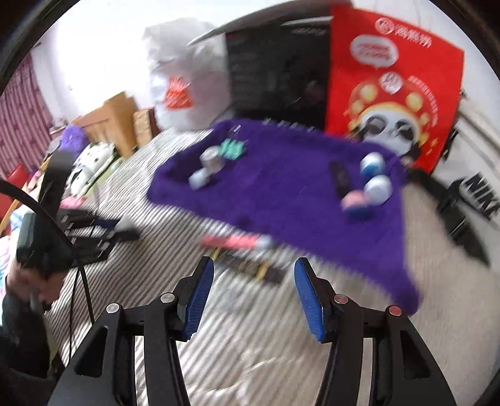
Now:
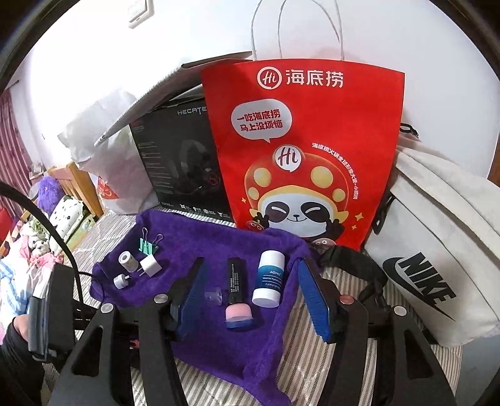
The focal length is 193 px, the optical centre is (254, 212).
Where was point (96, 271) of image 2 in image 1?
[167, 167]
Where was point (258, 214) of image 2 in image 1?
[357, 126]
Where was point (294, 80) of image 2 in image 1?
[402, 32]
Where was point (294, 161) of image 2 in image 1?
[396, 85]
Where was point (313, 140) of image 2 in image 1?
[410, 74]
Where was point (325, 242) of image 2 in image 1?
[406, 162]
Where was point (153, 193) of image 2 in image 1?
[230, 109]
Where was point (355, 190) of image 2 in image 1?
[435, 118]
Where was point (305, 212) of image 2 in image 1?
[398, 129]
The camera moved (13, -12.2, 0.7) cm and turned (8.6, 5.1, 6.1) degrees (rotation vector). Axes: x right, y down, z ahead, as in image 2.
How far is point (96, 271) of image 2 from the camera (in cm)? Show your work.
In image 1: (167, 167)
Lens distortion: too large to triangulate
Depth ≈ 25.7 cm
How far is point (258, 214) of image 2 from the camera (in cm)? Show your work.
In image 1: (357, 126)
Lens distortion: too large to triangulate
Depth ≈ 29.6 cm
